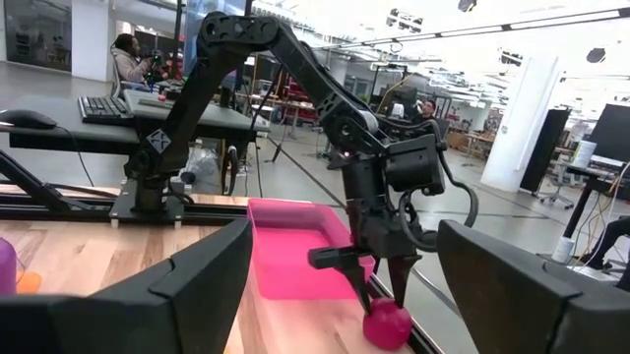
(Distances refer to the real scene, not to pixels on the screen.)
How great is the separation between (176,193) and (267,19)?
412 millimetres

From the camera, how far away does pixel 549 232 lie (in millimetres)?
3792

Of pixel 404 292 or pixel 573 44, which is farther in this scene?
pixel 573 44

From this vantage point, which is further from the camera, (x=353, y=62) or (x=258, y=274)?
(x=353, y=62)

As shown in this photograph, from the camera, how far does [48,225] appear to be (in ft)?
1.772

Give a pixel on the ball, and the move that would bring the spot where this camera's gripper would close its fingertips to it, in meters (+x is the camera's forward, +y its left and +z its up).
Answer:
(386, 323), offset (0.310, -0.083, -0.173)

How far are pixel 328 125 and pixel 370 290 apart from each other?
0.298 m

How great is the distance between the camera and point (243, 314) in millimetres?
436

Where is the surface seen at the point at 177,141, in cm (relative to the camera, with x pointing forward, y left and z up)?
(56.8, 24.5, 6.6)

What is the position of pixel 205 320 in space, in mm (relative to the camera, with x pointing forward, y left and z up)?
(72, 25, -32)

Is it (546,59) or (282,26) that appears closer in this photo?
(282,26)

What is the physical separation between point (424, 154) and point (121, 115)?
1.011 meters

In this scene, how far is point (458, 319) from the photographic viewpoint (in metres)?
1.950

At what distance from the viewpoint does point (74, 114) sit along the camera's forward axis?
3.381ft

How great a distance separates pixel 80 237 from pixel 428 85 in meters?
5.790

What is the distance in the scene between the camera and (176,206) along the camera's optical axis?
65.7cm

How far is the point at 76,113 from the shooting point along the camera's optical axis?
3.446ft

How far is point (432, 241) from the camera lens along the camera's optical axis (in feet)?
1.370

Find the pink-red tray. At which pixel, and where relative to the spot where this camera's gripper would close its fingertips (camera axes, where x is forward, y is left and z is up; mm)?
(296, 247), offset (529, 47, -120)
